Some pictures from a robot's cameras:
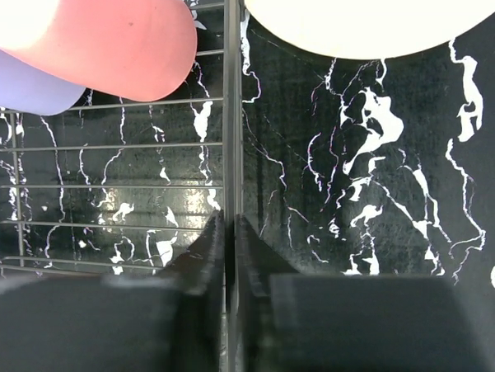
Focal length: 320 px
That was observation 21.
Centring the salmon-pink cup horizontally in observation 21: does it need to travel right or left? Right.
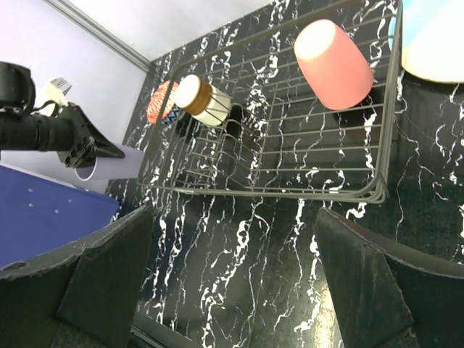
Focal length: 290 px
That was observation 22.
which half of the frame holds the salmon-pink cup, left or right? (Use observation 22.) Right.
